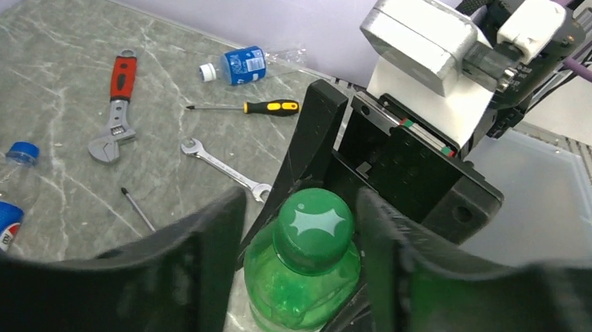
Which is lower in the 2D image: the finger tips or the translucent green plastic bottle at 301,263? the translucent green plastic bottle at 301,263
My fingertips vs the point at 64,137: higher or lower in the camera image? lower
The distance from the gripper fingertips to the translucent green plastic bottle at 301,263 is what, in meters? 0.03
